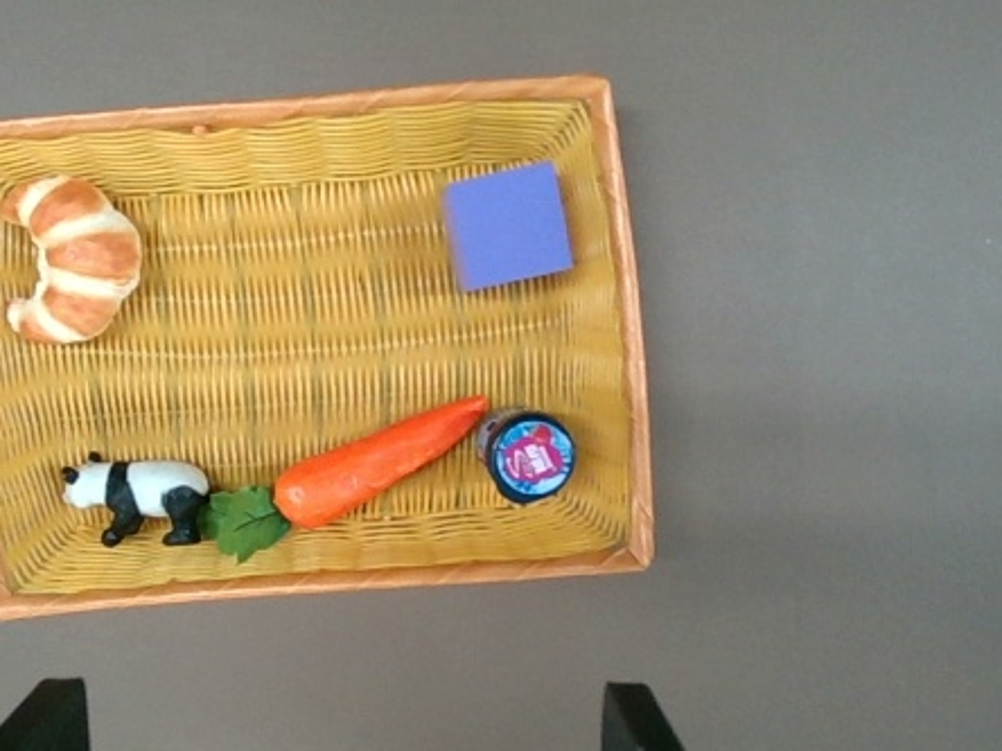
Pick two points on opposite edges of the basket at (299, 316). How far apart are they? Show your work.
Actual size: about 27.8 cm
Opposite edges: (264, 101), (304, 589)
Size in the image = sqrt((304 - 264)^2 + (589 - 101)^2) = 490 px
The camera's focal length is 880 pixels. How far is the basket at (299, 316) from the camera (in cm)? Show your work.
Depth = focal length * actual size / size in the image = 880 * 27.8 / 490 = 49.9 cm
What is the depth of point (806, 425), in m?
0.564
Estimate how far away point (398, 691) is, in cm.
57.8
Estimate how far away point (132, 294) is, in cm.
55.0
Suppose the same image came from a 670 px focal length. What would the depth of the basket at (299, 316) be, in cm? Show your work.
Depth = focal length * actual size / size in the image = 670 * 27.8 / 490 = 38.0 cm
